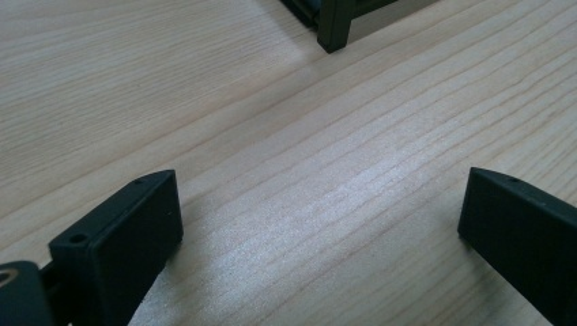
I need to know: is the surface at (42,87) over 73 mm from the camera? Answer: yep
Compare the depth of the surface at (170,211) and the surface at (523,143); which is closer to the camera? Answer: surface at (170,211)
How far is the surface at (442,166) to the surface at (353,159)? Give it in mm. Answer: 46
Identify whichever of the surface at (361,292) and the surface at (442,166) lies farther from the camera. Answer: surface at (442,166)
